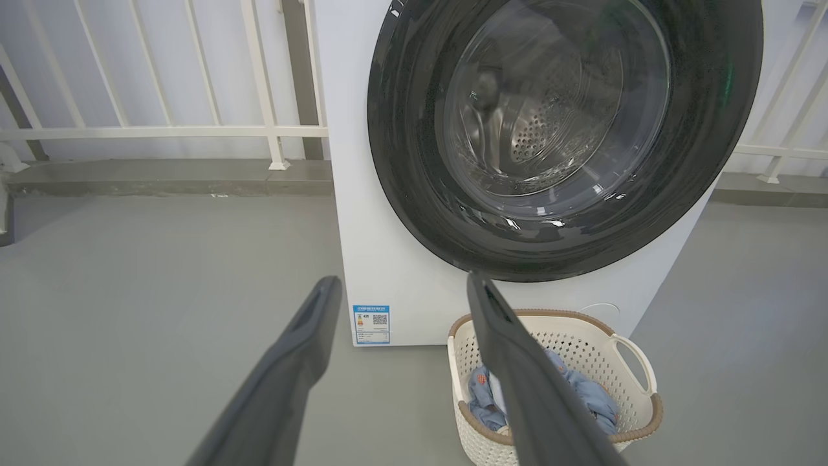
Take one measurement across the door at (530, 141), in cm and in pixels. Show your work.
Real span: about 46.1 cm
Opposite edges: (369, 141), (737, 141)
Apparent span = 737 - 369 = 368 px
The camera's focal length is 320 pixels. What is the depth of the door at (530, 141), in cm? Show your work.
Distance = focal length * real span / apparent span = 320 * 46.1 / 368 = 40.1 cm
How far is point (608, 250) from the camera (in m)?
0.474
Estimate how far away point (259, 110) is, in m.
1.166
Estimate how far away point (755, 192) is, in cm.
126.6
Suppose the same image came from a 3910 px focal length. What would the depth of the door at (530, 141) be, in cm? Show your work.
Distance = focal length * real span / apparent span = 3910 * 46.1 / 368 = 489.8 cm
